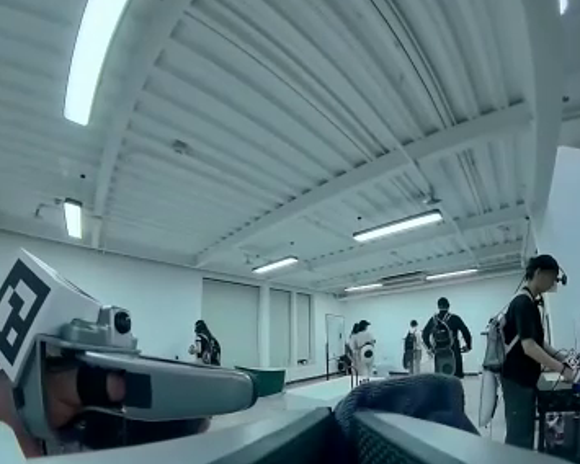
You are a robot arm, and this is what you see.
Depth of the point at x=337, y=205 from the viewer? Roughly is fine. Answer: 3.1 metres
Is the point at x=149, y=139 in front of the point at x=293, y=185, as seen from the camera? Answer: Yes
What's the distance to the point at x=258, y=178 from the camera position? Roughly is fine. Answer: 2.7 metres
